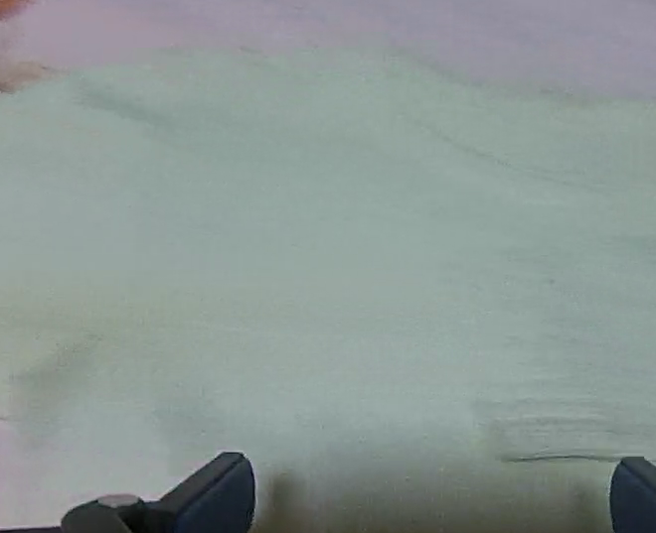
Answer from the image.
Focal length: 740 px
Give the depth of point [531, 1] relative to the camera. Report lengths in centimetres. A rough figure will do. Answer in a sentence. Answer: Point [531, 1] has a depth from the camera of 35 centimetres.
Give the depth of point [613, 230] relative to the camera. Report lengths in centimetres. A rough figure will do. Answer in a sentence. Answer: Point [613, 230] has a depth from the camera of 25 centimetres.
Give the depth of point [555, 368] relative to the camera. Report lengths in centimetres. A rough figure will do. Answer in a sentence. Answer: Point [555, 368] has a depth from the camera of 21 centimetres.
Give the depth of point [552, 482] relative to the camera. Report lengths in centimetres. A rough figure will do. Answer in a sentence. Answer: Point [552, 482] has a depth from the camera of 19 centimetres.
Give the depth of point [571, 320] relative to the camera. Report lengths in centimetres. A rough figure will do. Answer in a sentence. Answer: Point [571, 320] has a depth from the camera of 22 centimetres.
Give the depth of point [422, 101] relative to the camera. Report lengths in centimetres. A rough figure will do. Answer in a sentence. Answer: Point [422, 101] has a depth from the camera of 29 centimetres.
